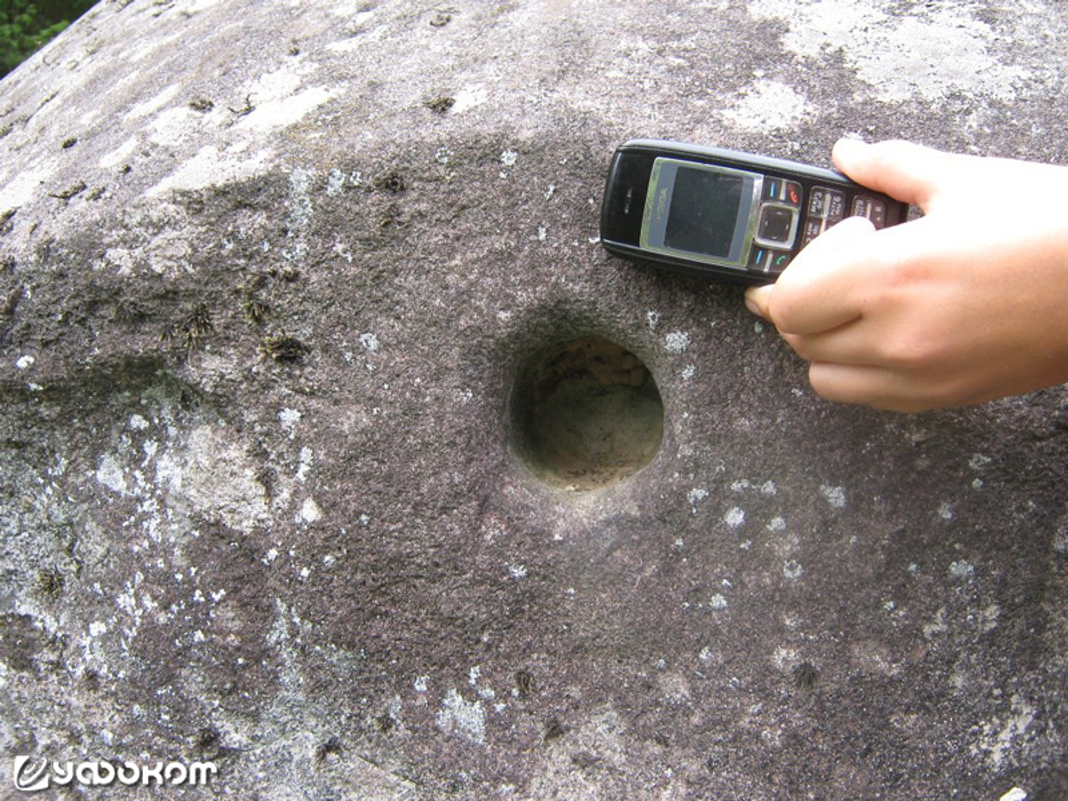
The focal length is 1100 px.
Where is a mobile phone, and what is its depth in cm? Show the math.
Location: (724, 208)
Endpoints: (601, 206), (905, 214)
Size in pixels = √((905 - 601)² + (214 - 206)²) = 304 px
True size ≈ 9.9 cm
Depth = focal length · true size / size in pixels = 1100 · 9.9 / 304 = 35.8 cm
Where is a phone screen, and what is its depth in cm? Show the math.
Location: (698, 210)
Endpoints: (645, 204), (749, 215)
Size in pixels = √((749 - 645)² + (215 - 204)²) = 105 px
True size ≈ 3.4 cm
Depth = focal length · true size / size in pixels = 1100 · 3.4 / 105 = 35.6 cm
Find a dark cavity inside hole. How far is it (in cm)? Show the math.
Location: (585, 414)
Endpoints: (511, 427), (661, 401)
Size in pixels = √((661 - 511)² + (427 - 401)²) = 152 px
True size ≈ 6.0 cm
Depth = focal length · true size / size in pixels = 1100 · 6.0 / 152 = 43.4 cm
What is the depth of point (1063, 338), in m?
0.30
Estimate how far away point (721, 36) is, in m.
0.41
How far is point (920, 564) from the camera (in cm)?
37.4
